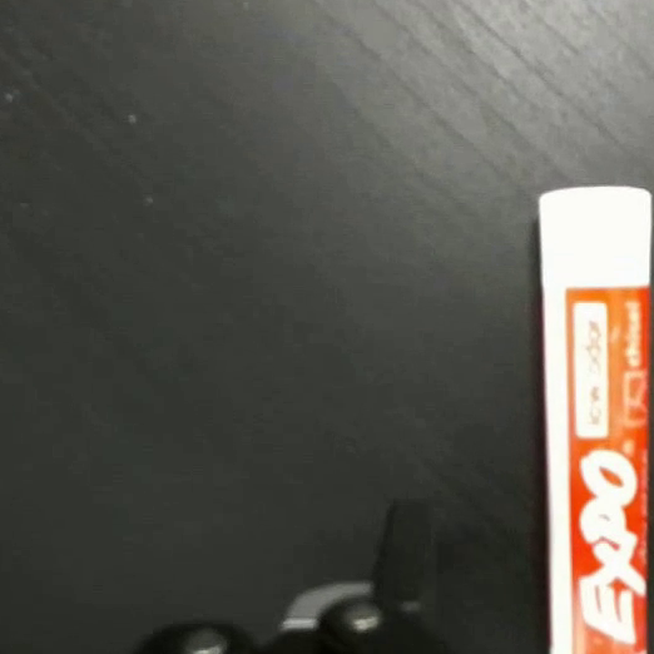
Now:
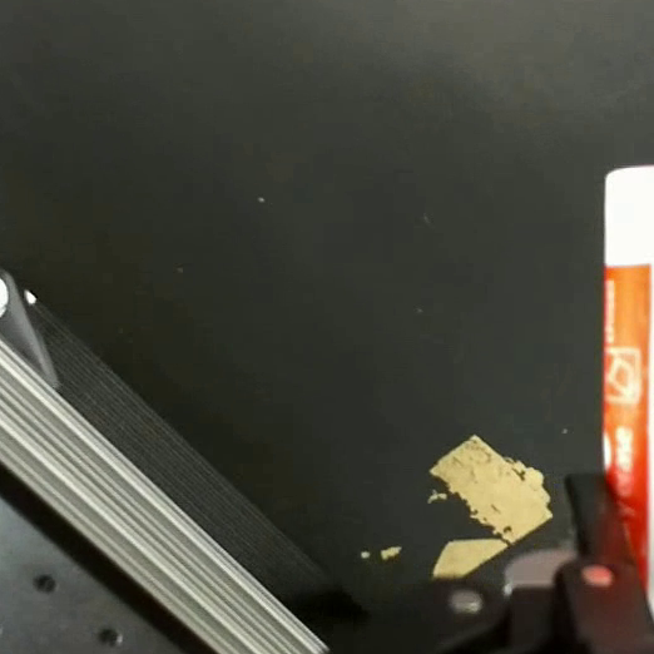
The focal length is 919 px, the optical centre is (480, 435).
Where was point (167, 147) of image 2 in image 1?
[115, 599]
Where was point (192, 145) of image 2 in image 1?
[158, 590]
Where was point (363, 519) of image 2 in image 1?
out of view
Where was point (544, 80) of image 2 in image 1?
out of view
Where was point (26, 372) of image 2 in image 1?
out of view
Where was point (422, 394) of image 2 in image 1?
out of view
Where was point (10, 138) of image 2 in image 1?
out of view
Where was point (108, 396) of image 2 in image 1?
out of view
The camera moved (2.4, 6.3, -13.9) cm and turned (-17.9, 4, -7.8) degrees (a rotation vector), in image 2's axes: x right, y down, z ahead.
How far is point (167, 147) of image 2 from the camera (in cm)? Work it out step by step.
In image 1: (115, 599)
Lens distortion: small
Without the rotation = (115, 599) rotated by (17.9, -4, 7.8) degrees = (38, 253)
Shift in x = 38 − 167 = -129 px
Pixels from centre = 38 − 480 = -442 px
Depth = (focal length × move right − pixels from centre × move ahead) ÷ shift = (919 × 2.4 − (-442) × (-13.9)) ÷ (-129) = (2205.6 − 6143.8) ÷ (-129) = -3938.2 ÷ (-129) = 30.5 cm
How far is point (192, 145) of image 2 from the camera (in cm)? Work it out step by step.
In image 1: (158, 590)
Lens distortion: small
Without the rotation = (158, 590) rotated by (17.9, -4, 7.8) degrees = (83, 250)
Shift in x = 83 − 192 = -109 px
Pixels from centre = 83 − 480 = -397 px
Depth = (focal length × move right − pixels from centre × move ahead) ÷ shift = (919 × 2.4 − (-397) × (-13.9)) ÷ (-109) = (2205.6 − 5518.3) ÷ (-109) = -3312.7 ÷ (-109) = 30.4 cm
